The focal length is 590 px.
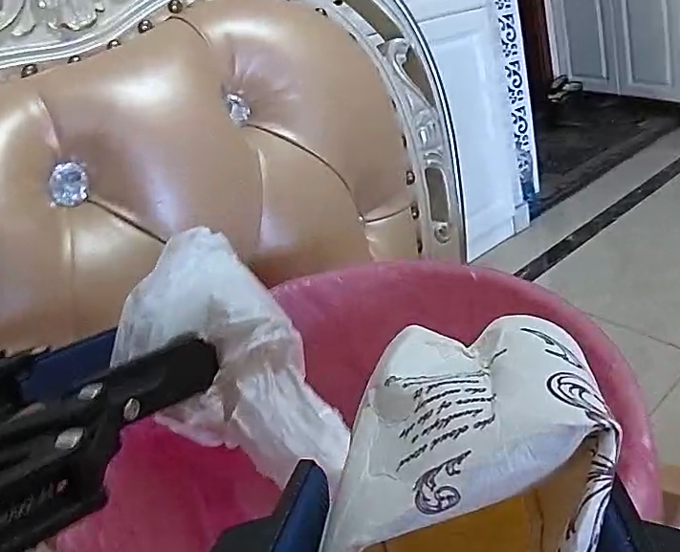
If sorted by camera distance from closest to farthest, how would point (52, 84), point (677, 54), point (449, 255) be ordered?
point (52, 84) → point (449, 255) → point (677, 54)

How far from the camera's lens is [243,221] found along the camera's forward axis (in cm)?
35.2

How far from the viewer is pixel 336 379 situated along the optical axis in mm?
315

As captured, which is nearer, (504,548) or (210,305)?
(504,548)

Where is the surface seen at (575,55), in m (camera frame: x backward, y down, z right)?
(-2.934, -1.261, 1.248)

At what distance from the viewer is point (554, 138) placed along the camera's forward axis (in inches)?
103.38

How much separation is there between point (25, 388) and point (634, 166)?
8.424 feet

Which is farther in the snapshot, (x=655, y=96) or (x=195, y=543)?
(x=655, y=96)

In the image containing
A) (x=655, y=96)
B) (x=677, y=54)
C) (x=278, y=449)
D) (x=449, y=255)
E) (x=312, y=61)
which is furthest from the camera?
(x=655, y=96)

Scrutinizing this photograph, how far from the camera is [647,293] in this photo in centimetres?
152.3

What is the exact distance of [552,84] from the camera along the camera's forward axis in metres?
3.013

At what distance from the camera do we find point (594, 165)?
232.7cm

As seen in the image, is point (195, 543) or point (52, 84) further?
point (52, 84)

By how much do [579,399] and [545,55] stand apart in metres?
3.307

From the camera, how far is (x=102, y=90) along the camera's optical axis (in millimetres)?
314

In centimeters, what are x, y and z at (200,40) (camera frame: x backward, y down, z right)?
(-36.1, -15.4, -9.7)

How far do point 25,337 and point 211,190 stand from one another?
0.135m

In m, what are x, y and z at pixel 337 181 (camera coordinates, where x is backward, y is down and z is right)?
(-0.403, -0.065, -0.003)

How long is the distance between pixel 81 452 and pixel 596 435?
10.9 centimetres

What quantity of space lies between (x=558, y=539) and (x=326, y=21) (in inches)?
16.79

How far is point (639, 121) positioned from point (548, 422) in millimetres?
3098

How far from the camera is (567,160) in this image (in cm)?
241.0

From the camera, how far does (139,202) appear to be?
1.035 ft
